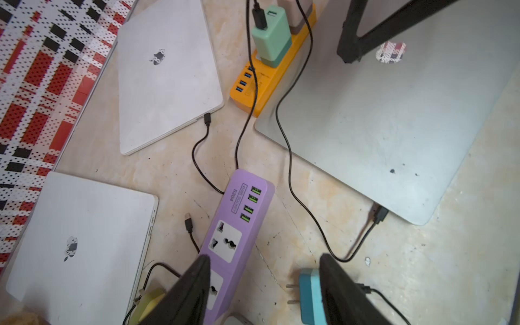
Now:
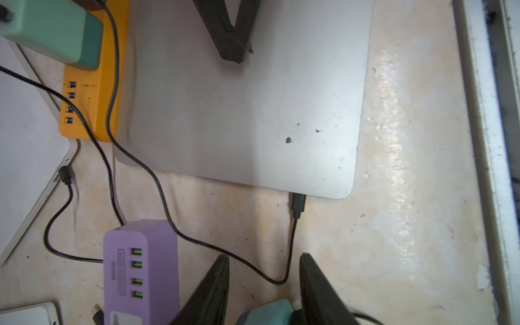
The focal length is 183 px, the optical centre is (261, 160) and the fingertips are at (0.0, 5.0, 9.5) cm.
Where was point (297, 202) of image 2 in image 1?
[380, 213]
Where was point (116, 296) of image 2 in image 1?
[228, 212]
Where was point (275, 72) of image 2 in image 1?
[399, 124]
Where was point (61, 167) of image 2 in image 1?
[207, 113]
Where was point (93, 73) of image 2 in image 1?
[271, 69]
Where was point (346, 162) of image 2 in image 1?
[429, 203]
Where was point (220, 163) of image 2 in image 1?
[333, 163]
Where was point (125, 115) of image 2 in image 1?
[275, 102]
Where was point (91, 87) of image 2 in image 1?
[266, 76]
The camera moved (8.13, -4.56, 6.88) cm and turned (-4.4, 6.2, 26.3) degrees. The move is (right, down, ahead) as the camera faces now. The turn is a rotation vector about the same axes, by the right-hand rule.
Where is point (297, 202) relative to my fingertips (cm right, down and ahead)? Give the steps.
Same point in image 1: (380, 213)
Lens distortion: small
Corrected for the turn = (380, 213) rotated by (4.4, -6.2, -26.3) degrees = (360, 146)
Disparity in x = 360 - 297 = 63 px
Pixels from centre = 360 - 261 = 99 px
Depth = (focal length · move right - pixels from centre · move ahead) / disparity = (183 · 8.13 - 99 · 6.88) / 63 = (1487.79 - 681.12) / 63 = 806.67 / 63 = 12.8 cm
Right of the camera ≈ 2.5 cm
Down from the camera ≈ 2.7 cm
Offset = (right, down, depth) - fingertips = (2.5, 2.7, 12.8) - (0.0, 5.0, 9.5) = (2.5, -2.3, 3.3) cm
Between the fingers? no
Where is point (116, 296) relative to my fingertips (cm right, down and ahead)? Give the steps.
Same point in image 1: (228, 212)
Lens distortion: small
Corrected for the turn = (228, 212) rotated by (4.4, -6.2, -26.3) degrees = (232, 212)
Disparity in x = 232 - 116 = 116 px
Pixels from centre = 232 - 261 = -29 px
Depth = (focal length · move right - pixels from centre · move ahead) / disparity = (183 · 8.13 - (-29) · 6.88) / 116 = (1487.79 - (-199.52)) / 116 = 1687.31 / 116 = 14.5 cm
Right of the camera ≈ -11.6 cm
Down from the camera ≈ 10.1 cm
Offset = (right, down, depth) - fingertips = (-11.6, 10.1, 14.5) - (0.0, 5.0, 9.5) = (-11.6, 5.1, 5.0) cm
Between the fingers? no
